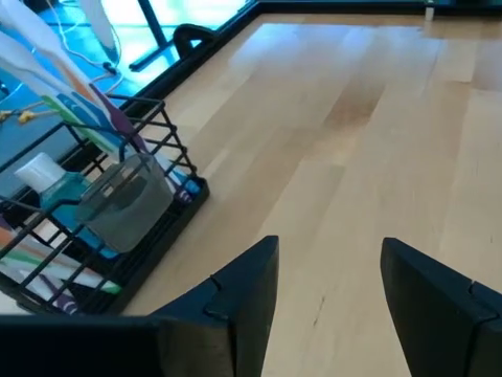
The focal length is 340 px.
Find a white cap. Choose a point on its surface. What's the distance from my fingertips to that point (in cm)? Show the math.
Where the fingertips would meet: pixel (329, 251), depth ~ 11.0 cm
White cap: pixel (40, 173), depth ~ 23.4 cm
Ahead = object depth - fingertip depth = 23.4 - 11.0 = 12.4 cm
Right of the fingertips ~ -19.0 cm
Down from the fingertips ~ -3.2 cm
Distance = sqrt(ahead**2 + right**2 + down**2) = sqrt(12.4**2 + (-19.0)**2 + (-3.2)**2) = 22.9 cm
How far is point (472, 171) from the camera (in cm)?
30.1
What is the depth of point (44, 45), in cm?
19.7
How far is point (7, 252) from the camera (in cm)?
18.0
